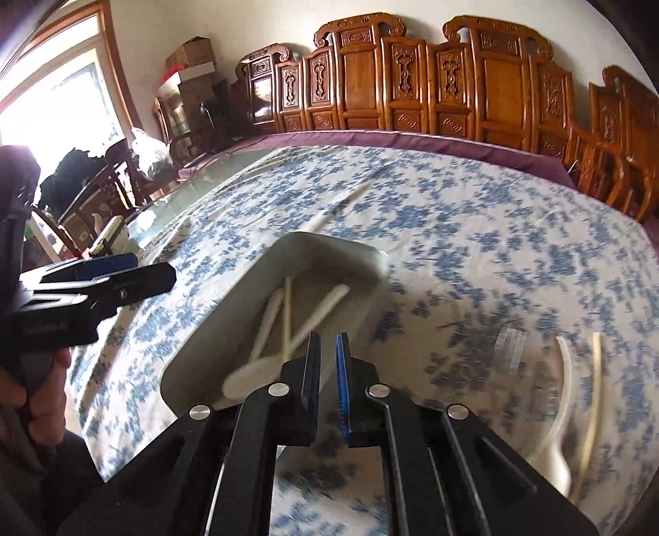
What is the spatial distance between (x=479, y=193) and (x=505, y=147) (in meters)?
0.766

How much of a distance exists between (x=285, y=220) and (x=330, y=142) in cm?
81.1

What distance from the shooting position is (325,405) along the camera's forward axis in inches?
7.32

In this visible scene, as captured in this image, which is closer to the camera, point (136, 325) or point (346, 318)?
point (346, 318)

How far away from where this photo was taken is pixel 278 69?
116.3cm

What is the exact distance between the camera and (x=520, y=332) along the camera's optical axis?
18.8 centimetres

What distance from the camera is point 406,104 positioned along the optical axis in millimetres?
948

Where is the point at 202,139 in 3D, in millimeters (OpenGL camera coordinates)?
(-872, 960, -1416)

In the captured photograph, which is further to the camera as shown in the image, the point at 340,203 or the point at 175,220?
the point at 175,220

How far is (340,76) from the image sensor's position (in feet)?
3.365

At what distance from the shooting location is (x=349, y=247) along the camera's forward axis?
0.240 meters

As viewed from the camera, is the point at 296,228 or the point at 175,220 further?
the point at 175,220

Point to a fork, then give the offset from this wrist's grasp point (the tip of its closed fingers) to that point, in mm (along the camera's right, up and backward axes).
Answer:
(511,351), offset (165, -29, -50)

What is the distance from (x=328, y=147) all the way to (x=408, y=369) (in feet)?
1.949

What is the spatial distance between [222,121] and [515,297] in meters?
1.898

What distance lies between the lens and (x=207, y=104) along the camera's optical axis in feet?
4.165

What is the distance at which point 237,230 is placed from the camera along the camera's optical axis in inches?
15.54

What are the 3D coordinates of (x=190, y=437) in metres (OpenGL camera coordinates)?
(-0.040, -0.046, -0.055)
